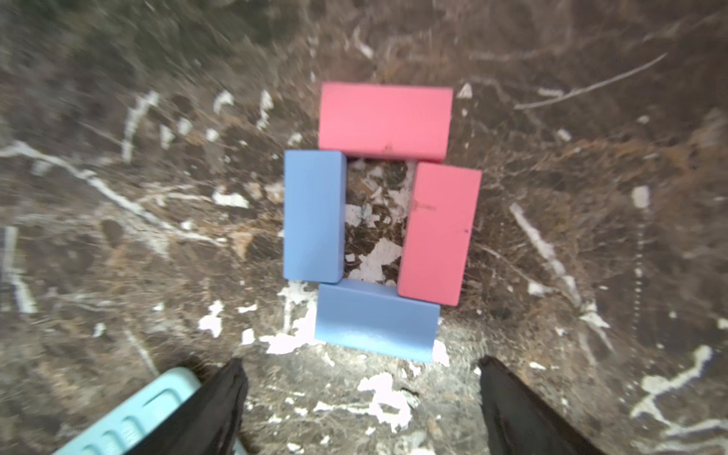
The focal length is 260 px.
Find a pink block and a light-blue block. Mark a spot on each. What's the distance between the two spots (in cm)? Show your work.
Pink block: pixel (390, 122), depth: about 11.7 cm
Light-blue block: pixel (314, 168), depth: about 12.3 cm
Offset in the image plane: about 4.0 cm
Depth offset = 12.3 - 11.7 = 0.6 cm
Distance = sqrt(offset in the image plane^2 + depth offset^2) = sqrt(4.0^2 + 0.6^2) = 4.0 cm
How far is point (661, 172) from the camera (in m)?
0.120
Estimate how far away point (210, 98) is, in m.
0.143
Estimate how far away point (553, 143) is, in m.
0.124
